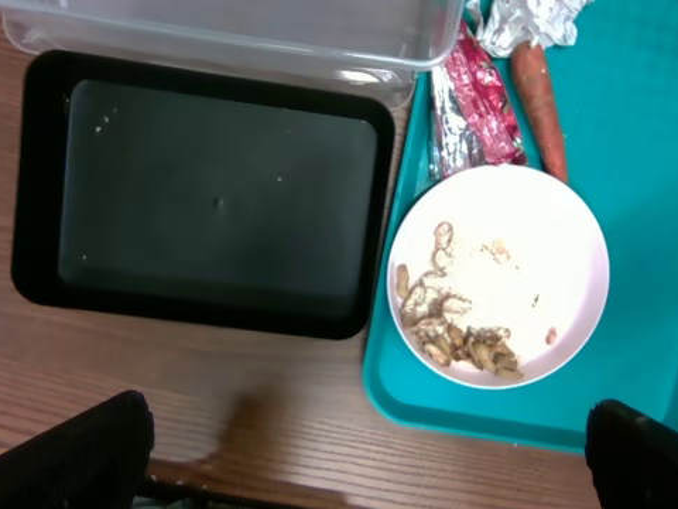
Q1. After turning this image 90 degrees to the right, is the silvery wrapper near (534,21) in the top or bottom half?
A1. bottom

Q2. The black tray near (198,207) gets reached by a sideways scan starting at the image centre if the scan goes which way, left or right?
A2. left

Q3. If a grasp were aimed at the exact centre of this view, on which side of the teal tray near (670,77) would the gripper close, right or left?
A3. left

